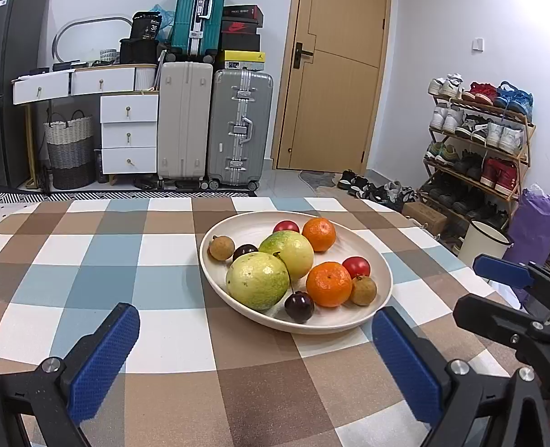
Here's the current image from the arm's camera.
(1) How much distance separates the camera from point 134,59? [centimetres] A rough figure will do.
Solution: 122
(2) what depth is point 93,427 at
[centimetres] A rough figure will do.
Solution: 11
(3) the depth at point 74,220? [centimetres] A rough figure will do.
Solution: 31
